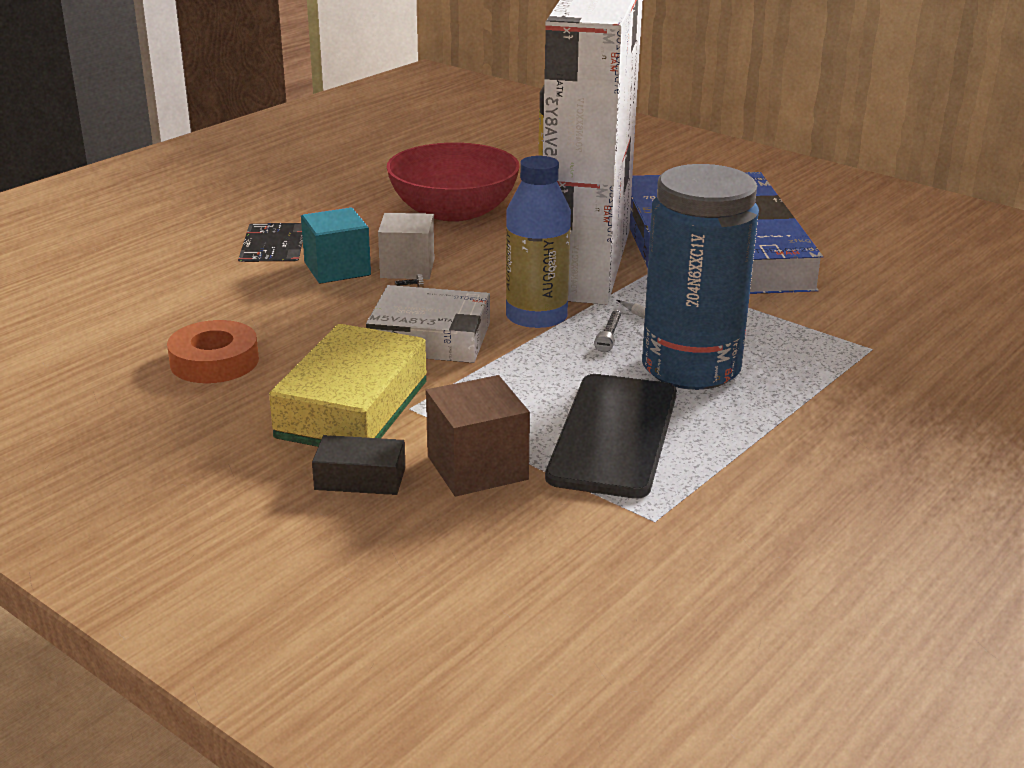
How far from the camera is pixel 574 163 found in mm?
1046

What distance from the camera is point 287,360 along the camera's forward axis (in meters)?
1.016

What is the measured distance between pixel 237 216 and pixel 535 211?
14.69 inches

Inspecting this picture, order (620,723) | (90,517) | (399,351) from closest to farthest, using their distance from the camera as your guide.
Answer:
(620,723)
(90,517)
(399,351)

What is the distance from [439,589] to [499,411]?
132 millimetres

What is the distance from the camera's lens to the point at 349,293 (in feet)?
3.673

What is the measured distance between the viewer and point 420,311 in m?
1.029

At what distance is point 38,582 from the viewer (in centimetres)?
77.8

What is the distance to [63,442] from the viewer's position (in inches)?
35.90

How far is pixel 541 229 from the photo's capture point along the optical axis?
102.4 cm

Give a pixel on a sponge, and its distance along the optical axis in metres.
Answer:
(348, 385), 0.909 metres

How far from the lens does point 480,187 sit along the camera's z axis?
120.9 cm

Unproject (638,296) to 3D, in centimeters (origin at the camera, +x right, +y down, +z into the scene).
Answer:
(10.8, -7.4, 111.8)

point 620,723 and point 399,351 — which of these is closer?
point 620,723

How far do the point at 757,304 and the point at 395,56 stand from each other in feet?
10.317

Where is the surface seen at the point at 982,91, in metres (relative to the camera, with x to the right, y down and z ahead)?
(0.456, -0.284, 1.275)

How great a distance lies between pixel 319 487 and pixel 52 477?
18.0 centimetres

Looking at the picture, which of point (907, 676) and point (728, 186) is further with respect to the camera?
point (728, 186)

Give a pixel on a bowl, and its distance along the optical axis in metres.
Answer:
(453, 173), 1.315 metres
